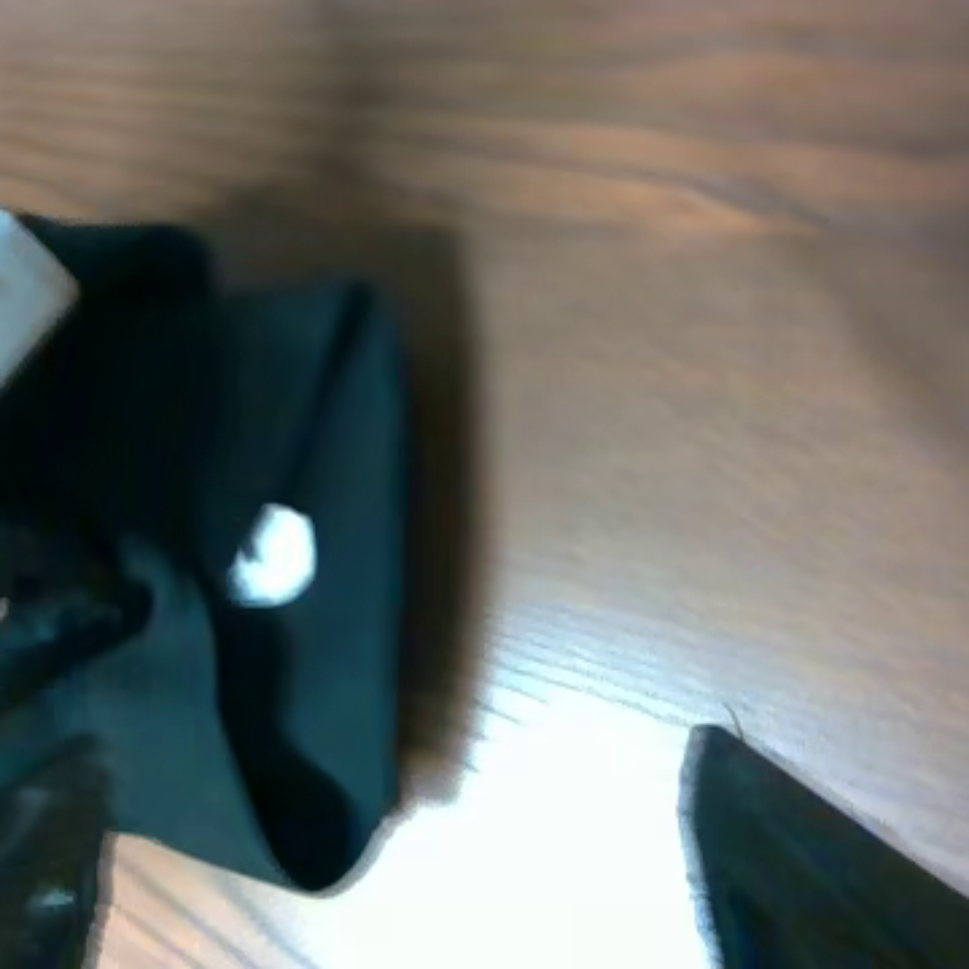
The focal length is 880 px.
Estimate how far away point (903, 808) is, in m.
0.209
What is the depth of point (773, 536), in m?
0.228
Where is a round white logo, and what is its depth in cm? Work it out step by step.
Pixel: (270, 555)
Opposite edges: (255, 606), (300, 515)
Size in pixels = √((300 - 255)² + (606 - 515)²) = 102 px
Real size ≈ 3.2 cm
Depth = focal length · real size / size in pixels = 880 · 3.2 / 102 = 27.6 cm
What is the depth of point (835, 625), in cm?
21.9
